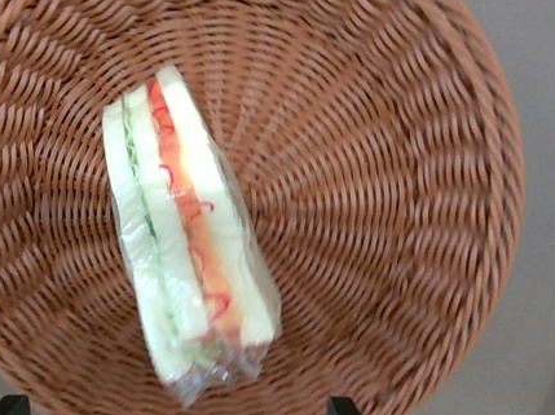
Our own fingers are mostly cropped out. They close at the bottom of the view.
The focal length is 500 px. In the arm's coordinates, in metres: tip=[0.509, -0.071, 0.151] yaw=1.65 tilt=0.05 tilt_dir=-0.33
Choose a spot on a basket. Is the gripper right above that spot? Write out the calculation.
Basket: pixel (343, 75)
Going straight down, the gripper lands at: (187, 369)
Error right in the picture ≈ 0.078 m
Error up in the picture ≈ 0.117 m
Picture right, in the arm's axes = (cos(yaw), sin(yaw)) = (cos(1.65), sin(1.65)) = (-0.079, 0.997)
Picture up, in the arm's axes = (-sin(yaw), cos(yaw)) = (-0.997, -0.079)
Move = error right · picture right + error up · picture up = 0.078 · (-0.079, 0.997) + 0.117 · (-0.997, -0.079) = (-0.123, 0.069) m
Target = tip + move = (0.509, -0.071) + (-0.123, 0.069) = (0.386, -0.002) m
Distance to move = √((-0.123)² + 0.069²) = 0.141 m
Lined up (within 0.02 m)? 0.141 ≥ 0.02, so no
